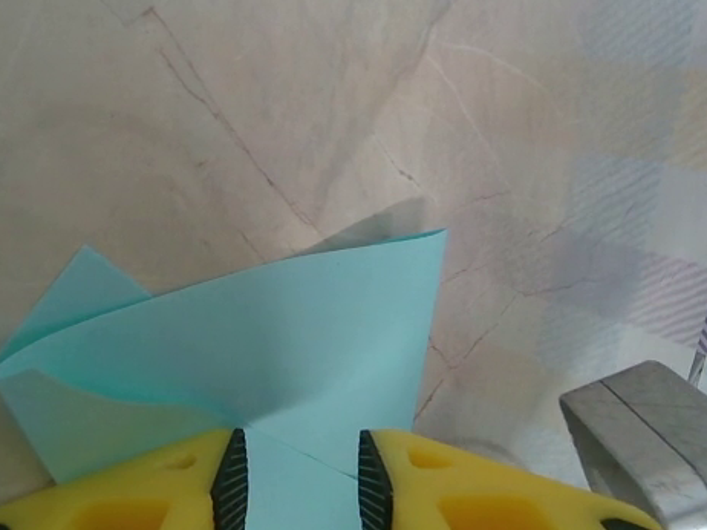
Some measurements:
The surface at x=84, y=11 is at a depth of 57 mm.
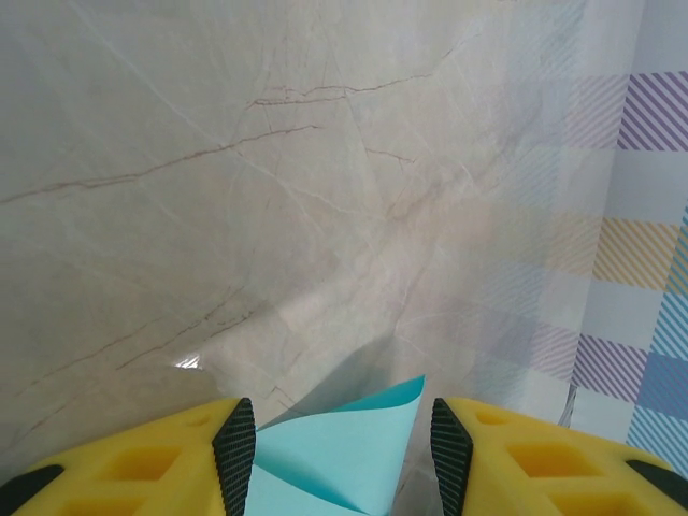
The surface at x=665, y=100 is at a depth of 484 mm.
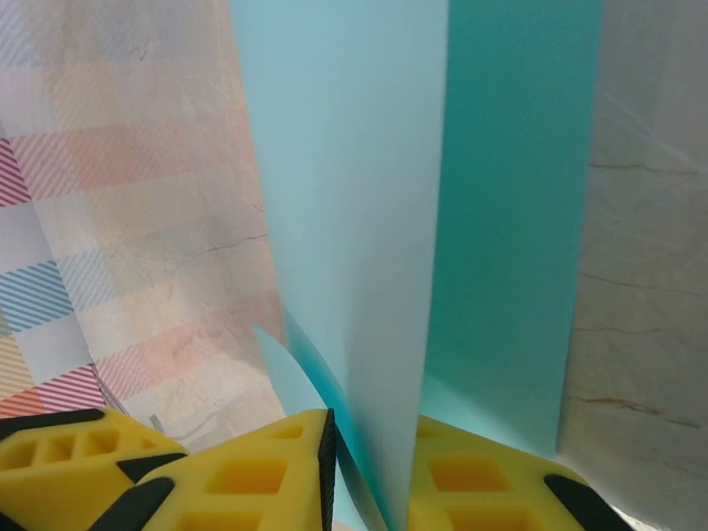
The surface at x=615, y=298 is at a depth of 70 mm.
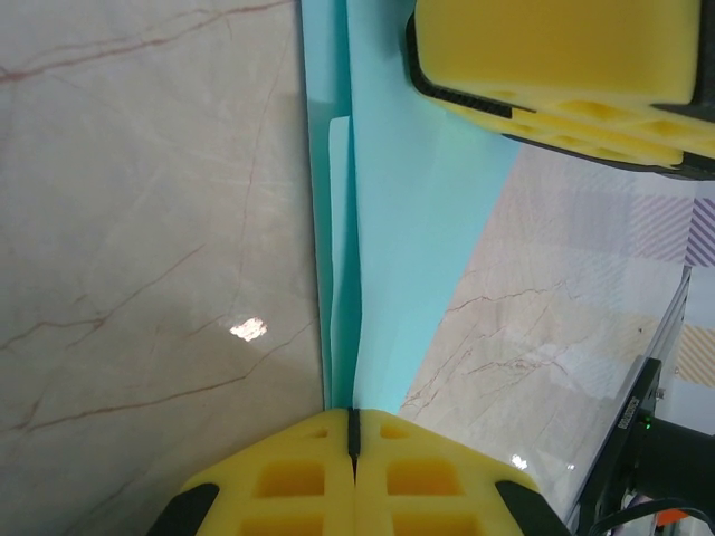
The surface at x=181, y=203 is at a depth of 61 mm.
